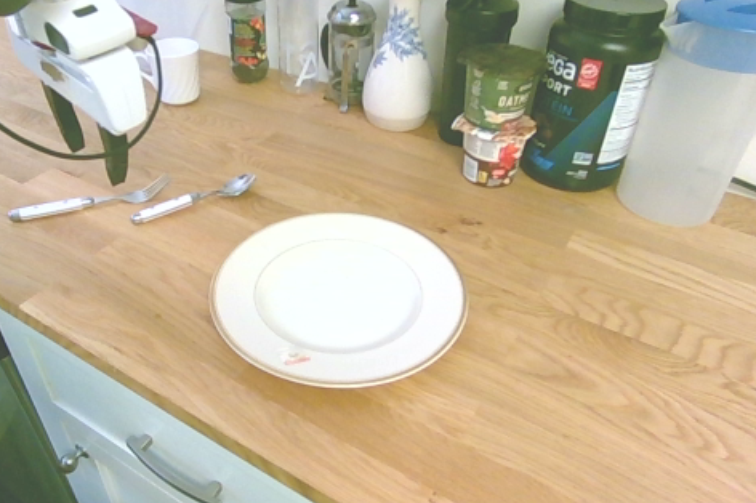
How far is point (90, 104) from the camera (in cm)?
61.0
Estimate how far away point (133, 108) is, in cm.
59.9
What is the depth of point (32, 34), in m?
0.568
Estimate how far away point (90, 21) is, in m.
0.552
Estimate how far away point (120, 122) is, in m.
0.596
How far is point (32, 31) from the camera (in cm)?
56.5
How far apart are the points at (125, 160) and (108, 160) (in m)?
0.021
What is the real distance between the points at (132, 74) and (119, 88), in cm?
1.8
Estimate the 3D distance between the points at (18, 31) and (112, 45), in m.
0.094
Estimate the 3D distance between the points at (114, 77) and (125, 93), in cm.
1.9
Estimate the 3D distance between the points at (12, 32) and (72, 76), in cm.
11.9
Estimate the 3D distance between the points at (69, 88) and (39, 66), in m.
0.059
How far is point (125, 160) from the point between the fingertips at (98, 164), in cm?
6.0
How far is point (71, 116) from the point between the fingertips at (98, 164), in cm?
6.1
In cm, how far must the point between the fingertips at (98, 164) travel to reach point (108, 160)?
6.4
